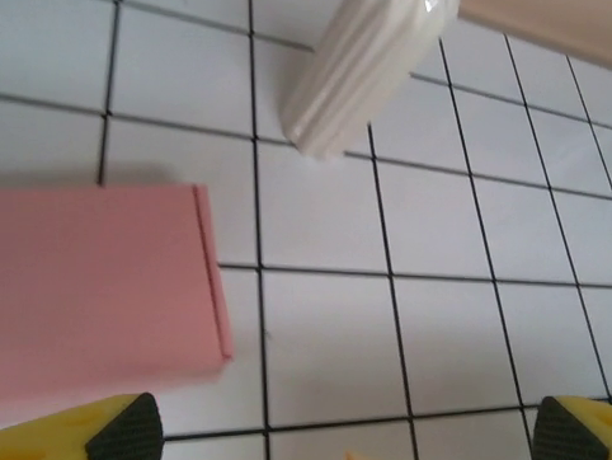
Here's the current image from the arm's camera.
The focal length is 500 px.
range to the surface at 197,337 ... 258 millimetres
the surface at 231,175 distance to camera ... 352 millimetres
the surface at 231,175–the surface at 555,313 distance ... 293 millimetres
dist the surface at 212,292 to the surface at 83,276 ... 63 millimetres
